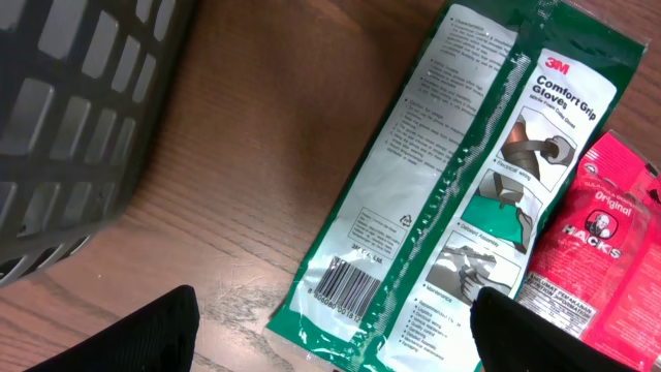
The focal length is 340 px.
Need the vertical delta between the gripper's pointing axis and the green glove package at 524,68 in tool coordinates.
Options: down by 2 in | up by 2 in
up by 2 in
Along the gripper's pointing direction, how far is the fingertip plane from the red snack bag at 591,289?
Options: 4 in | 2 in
4 in
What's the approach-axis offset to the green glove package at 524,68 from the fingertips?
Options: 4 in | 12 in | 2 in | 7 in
7 in
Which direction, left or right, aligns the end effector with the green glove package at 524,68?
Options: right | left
right
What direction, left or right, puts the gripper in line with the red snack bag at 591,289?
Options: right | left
right
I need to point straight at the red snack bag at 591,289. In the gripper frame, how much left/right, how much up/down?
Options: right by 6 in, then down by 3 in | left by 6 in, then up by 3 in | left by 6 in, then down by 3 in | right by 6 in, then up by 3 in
right by 6 in, then down by 3 in
